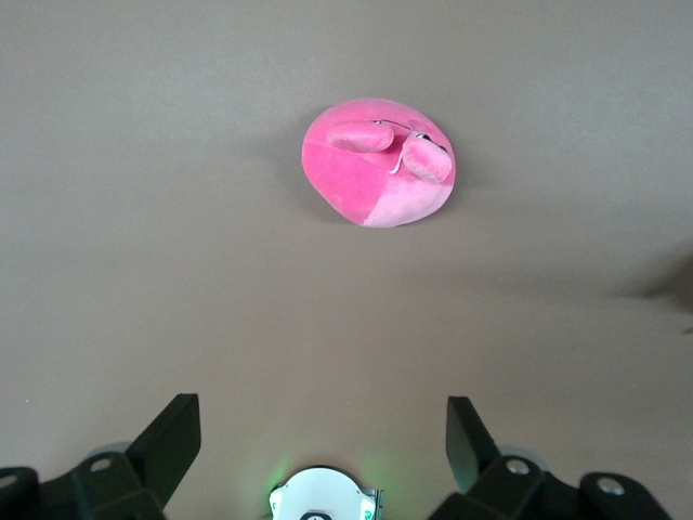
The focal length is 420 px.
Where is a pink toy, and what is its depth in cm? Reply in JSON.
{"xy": [379, 159], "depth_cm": 43.0}
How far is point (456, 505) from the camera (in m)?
0.08
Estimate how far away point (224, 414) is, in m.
0.70
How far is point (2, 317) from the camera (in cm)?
68.9
